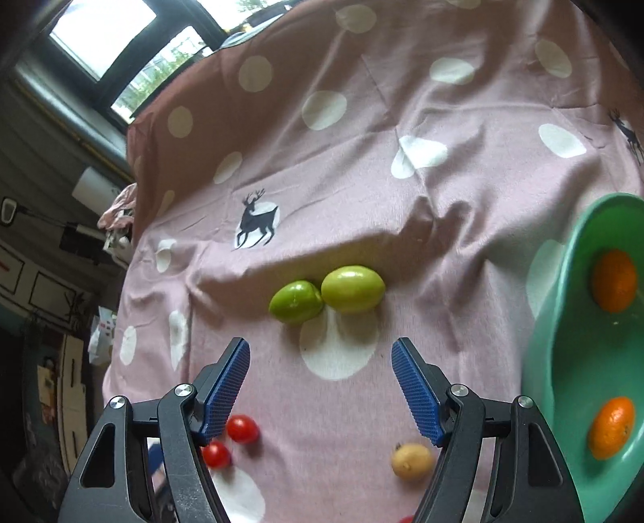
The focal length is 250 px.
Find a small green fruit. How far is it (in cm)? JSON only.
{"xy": [296, 302], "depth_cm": 19.0}
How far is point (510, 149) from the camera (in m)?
0.176
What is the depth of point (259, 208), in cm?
29.7
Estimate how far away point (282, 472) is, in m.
0.157
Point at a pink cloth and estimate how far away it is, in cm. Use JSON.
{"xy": [434, 144], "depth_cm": 20.1}
